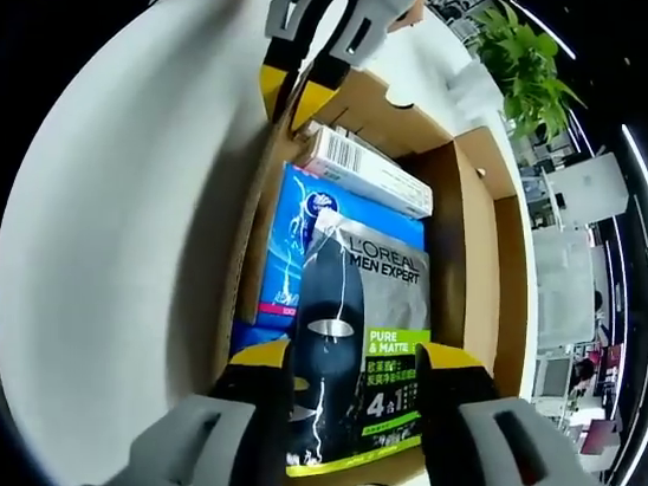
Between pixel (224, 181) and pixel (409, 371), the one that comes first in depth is pixel (409, 371).
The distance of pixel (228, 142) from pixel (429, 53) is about 27.7 inches.
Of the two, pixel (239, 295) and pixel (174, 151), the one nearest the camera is pixel (239, 295).
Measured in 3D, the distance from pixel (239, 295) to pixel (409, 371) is 5.0 inches.
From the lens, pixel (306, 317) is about 5.1 inches away.
